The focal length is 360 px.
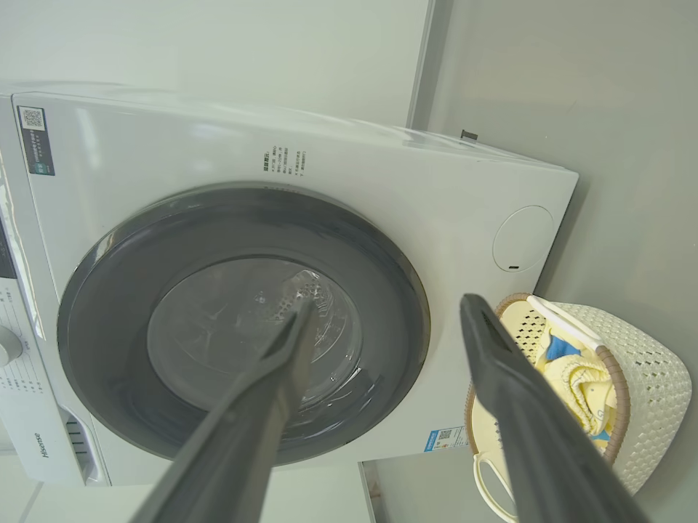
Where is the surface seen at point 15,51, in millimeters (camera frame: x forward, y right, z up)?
(841, -736, 464)

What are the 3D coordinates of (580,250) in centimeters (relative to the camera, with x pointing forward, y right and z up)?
(52.7, 36.1, 1.6)

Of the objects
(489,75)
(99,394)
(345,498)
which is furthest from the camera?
(345,498)

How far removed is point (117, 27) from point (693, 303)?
1184 millimetres

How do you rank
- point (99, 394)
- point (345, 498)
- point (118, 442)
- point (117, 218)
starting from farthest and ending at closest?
point (345, 498) → point (118, 442) → point (99, 394) → point (117, 218)

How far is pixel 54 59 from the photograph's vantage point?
858 millimetres

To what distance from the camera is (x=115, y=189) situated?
1.337ft

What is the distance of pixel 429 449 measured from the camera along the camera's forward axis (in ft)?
2.318

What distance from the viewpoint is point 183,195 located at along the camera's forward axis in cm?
40.4

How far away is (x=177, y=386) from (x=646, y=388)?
581mm

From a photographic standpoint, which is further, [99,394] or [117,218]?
[99,394]

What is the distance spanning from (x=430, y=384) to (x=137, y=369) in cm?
44.2

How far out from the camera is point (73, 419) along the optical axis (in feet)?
1.767

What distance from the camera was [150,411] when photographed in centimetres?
53.0

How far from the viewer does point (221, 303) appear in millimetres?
524

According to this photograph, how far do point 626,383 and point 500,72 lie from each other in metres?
0.710

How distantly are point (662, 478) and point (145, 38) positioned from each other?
1.242 m

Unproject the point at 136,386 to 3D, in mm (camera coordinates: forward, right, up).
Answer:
(515, -282, -167)

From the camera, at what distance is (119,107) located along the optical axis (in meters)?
0.375

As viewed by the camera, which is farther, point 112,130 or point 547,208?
point 547,208

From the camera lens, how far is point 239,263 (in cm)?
48.9

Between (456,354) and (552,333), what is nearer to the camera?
(552,333)

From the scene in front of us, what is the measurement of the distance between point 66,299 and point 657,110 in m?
0.739
